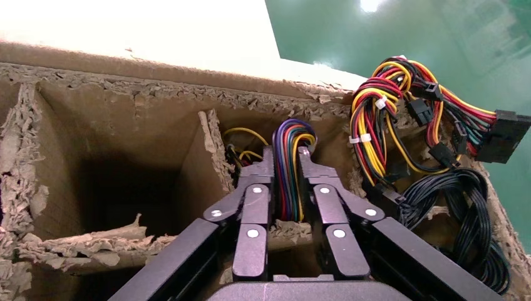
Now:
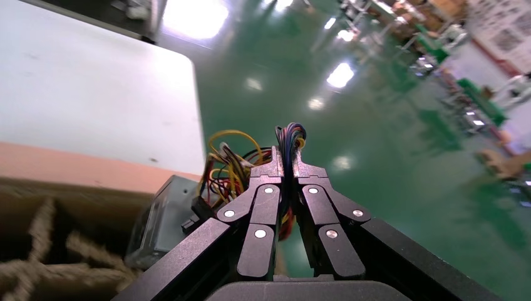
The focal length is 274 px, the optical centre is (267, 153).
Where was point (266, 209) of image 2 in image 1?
on the gripper
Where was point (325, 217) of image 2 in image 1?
on the gripper
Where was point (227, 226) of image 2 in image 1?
on the gripper
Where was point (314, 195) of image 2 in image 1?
on the gripper
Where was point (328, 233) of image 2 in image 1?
on the gripper
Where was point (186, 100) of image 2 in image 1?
out of view
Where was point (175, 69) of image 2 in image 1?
out of view
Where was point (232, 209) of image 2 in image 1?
on the gripper
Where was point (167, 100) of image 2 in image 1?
out of view
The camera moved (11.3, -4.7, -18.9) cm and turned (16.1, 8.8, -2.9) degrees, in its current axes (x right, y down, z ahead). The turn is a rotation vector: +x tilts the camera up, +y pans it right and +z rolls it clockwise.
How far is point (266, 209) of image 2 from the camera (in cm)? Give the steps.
Match in image 1: it moves with the camera, so can't triangulate
Depth ≈ 10.4 cm
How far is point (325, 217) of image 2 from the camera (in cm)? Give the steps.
Match in image 1: it moves with the camera, so can't triangulate
Depth ≈ 9.8 cm
